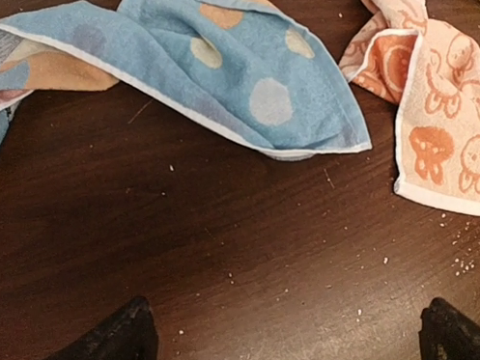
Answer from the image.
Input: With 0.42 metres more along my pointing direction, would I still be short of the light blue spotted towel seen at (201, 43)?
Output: Nope
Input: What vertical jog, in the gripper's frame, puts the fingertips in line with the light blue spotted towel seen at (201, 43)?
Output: You'd move 0.063 metres up.
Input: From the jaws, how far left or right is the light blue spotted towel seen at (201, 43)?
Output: My estimate is 0.077 metres to the left.
